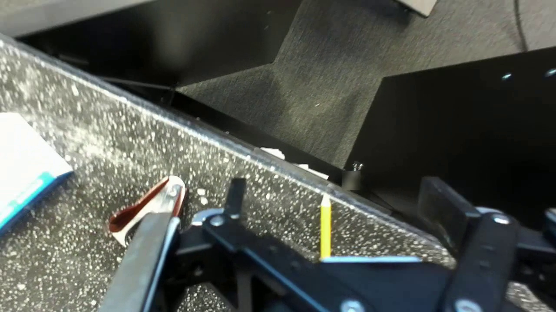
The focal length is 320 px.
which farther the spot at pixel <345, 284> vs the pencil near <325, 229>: pencil near <325, 229>
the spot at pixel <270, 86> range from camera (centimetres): 108.9
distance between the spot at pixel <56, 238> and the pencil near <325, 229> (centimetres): 21.2
